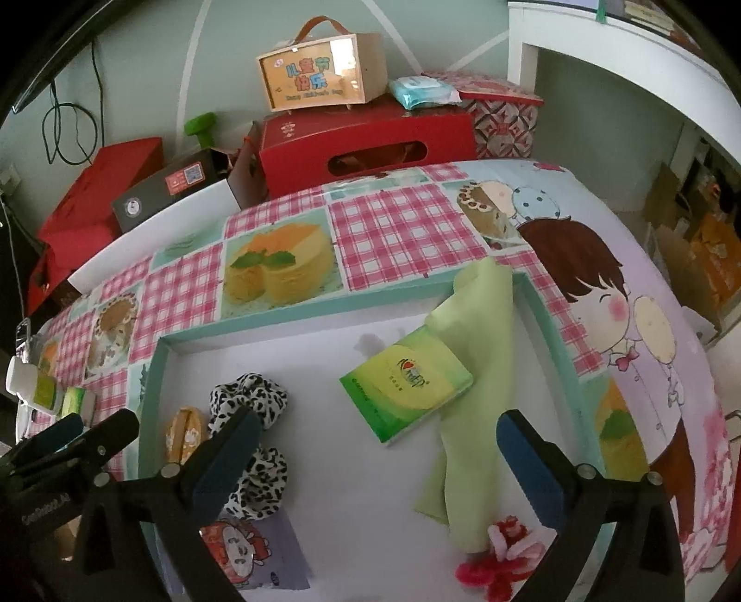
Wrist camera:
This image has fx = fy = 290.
Switching this landscape shot to portrait by rotating it 90 degrees to the right, is the black-and-white spotted scrunchie above or below the green tissue pack? Return JSON.
Answer:
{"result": "above"}
If a divider were set up midway between the black-and-white spotted scrunchie and the green tissue pack, which compartment would the green tissue pack end up in, from the camera's view: right or left? Return JSON.
Answer:
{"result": "right"}
